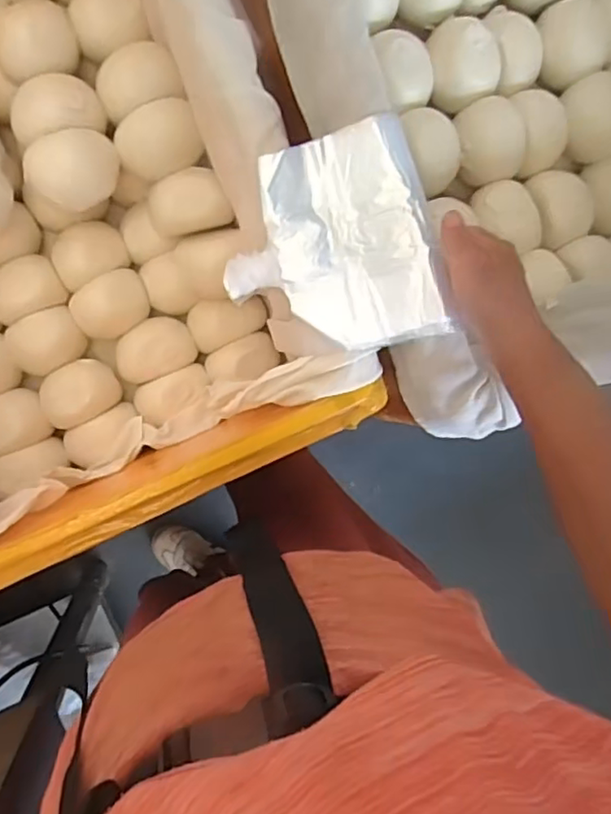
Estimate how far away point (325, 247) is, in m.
0.50
